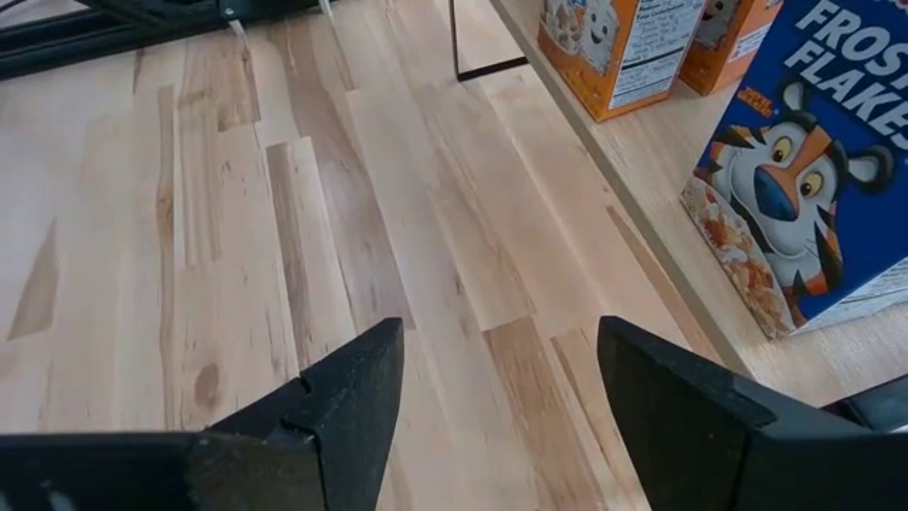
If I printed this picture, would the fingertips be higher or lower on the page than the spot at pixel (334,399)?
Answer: Higher.
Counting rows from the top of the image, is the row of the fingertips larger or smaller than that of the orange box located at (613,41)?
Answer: Larger.
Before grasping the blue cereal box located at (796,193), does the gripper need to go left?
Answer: No.
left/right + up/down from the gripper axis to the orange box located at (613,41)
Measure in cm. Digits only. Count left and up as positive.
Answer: -5.5, 7.3
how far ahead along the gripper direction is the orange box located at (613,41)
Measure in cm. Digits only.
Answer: 12.3
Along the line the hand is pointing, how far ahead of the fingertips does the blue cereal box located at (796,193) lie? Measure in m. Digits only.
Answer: 0.044
